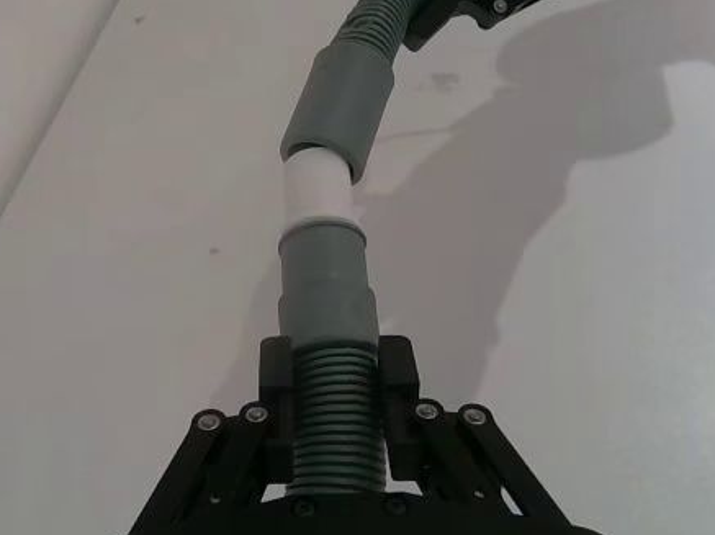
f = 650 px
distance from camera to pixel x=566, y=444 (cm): 27
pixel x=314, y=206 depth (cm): 18
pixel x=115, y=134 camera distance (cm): 42
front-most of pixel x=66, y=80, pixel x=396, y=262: pixel x=396, y=262
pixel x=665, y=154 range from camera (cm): 36
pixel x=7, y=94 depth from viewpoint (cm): 41
